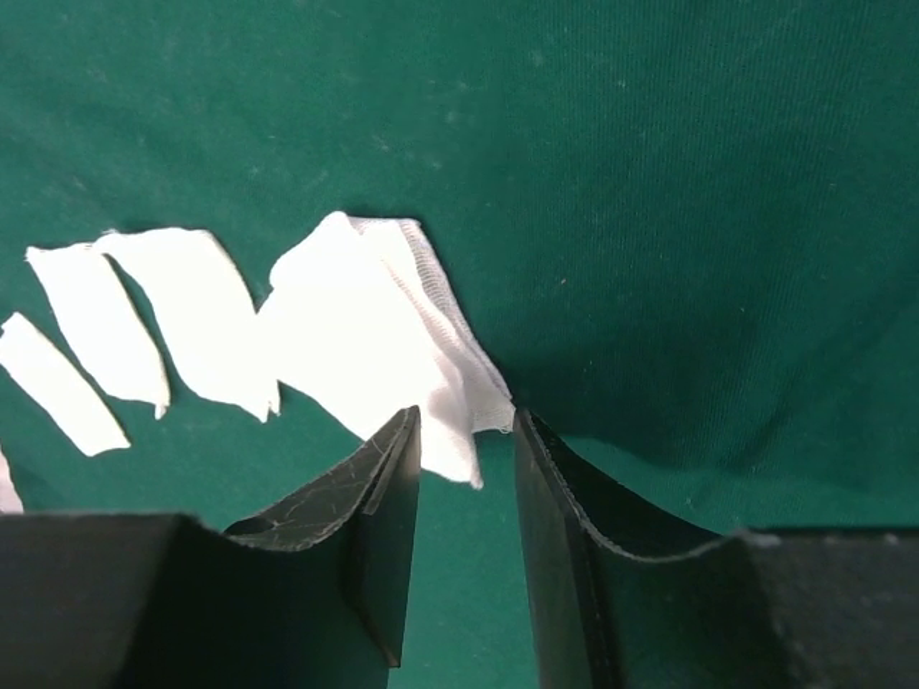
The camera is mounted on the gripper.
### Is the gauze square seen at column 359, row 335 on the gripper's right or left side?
left

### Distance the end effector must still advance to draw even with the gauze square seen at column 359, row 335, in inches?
0.8

